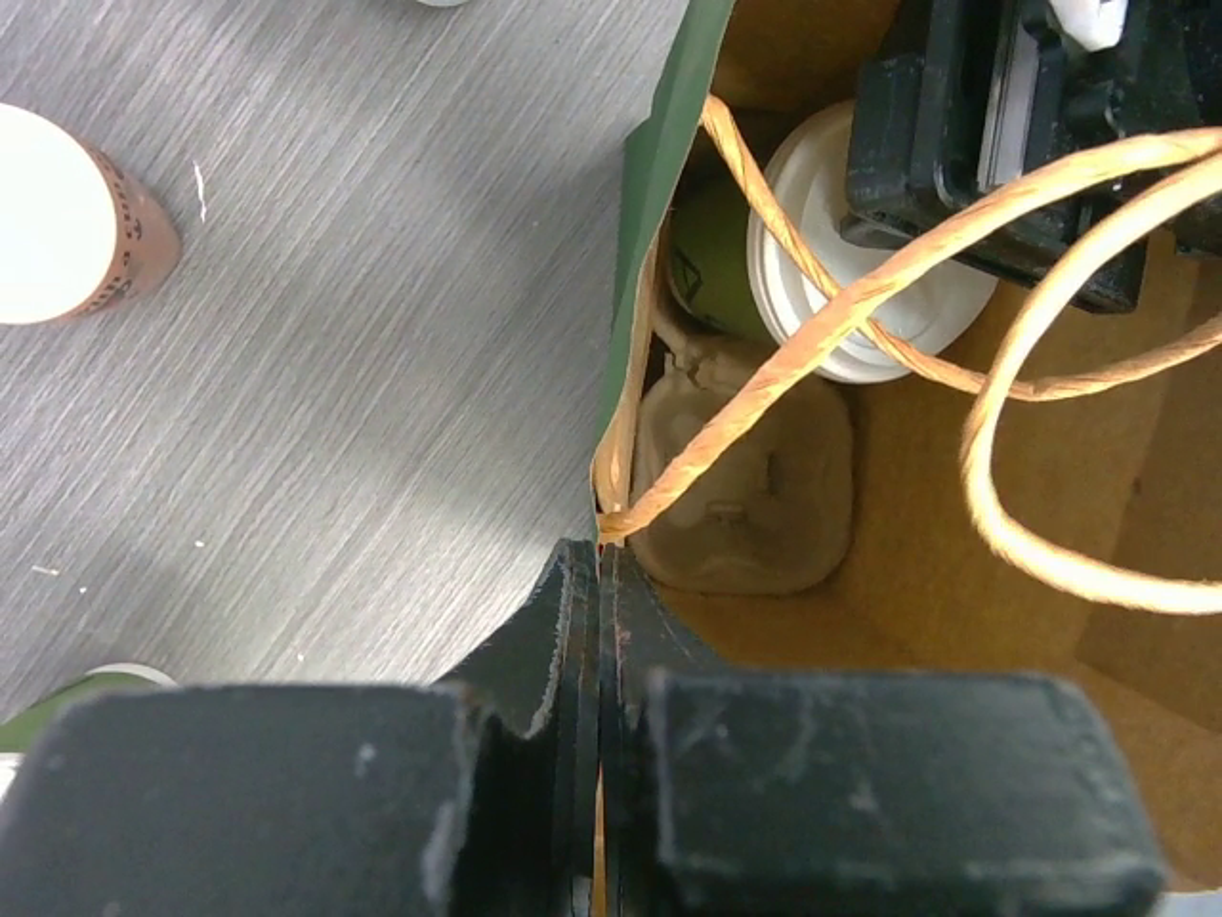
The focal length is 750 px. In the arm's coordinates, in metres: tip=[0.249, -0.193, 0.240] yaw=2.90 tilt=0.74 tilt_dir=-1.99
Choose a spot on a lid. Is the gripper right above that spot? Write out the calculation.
Lid: at (58, 214)
Where the gripper would land: (525, 432)
Offset right in the picture ≈ -0.156 m
Offset up in the picture ≈ 0.083 m
Picture right, in the arm's axes = (cos(yaw), sin(yaw)) = (cos(2.90), sin(2.90)) = (-0.971, 0.239)
Picture up, in the arm's axes = (-sin(yaw), cos(yaw)) = (-0.239, -0.971)
Move = offset right × picture right + offset up × picture up = -0.156 × (-0.971, 0.239) + 0.083 × (-0.239, -0.971) = (0.132, -0.118) m
New position = tip + move = (0.249, -0.193) + (0.132, -0.118) = (0.381, -0.311) m
Length of the move = √(0.132² + (-0.118)²) = 0.177 m
Lined up (within 0.02 m)? 0.177 ≥ 0.02, so no
